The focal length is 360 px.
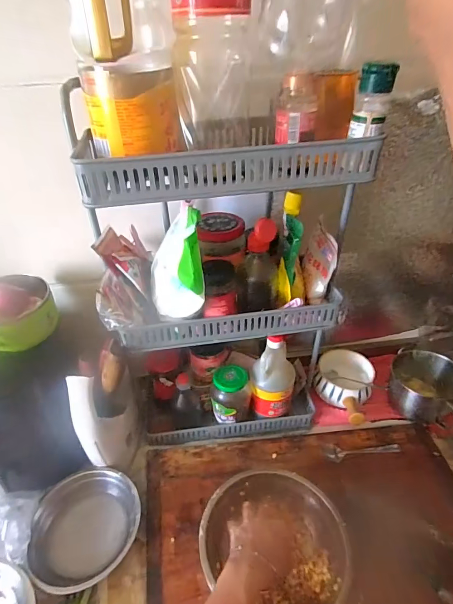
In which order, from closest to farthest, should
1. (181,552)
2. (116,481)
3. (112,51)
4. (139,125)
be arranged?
(112,51) → (139,125) → (181,552) → (116,481)

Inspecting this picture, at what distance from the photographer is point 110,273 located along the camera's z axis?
0.484m

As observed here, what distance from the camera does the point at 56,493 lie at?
58.1cm

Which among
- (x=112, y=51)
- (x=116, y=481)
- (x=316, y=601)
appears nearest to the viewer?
(x=112, y=51)

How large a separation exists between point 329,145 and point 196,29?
6.97 inches

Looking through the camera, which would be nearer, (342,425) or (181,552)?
(181,552)

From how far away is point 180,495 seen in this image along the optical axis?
0.582 metres

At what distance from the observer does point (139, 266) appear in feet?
1.719

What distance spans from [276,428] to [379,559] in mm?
279

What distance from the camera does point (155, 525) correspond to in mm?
537

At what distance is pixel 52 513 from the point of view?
1.852 ft

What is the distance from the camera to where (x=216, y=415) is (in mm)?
707

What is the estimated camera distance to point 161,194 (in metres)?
0.408

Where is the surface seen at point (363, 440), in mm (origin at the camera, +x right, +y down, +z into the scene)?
(261, 266, 666)

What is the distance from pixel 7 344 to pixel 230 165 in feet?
1.340

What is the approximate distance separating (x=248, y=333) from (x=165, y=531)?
1.119 ft

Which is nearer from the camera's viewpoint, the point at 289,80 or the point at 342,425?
the point at 289,80

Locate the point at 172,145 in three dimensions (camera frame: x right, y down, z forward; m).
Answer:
(-0.062, -0.176, 0.424)

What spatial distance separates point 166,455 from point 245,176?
1.666ft

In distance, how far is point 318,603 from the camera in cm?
44.7

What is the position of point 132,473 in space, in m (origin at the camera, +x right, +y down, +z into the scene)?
(-0.173, 0.317, 0.628)

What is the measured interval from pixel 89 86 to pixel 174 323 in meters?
0.296
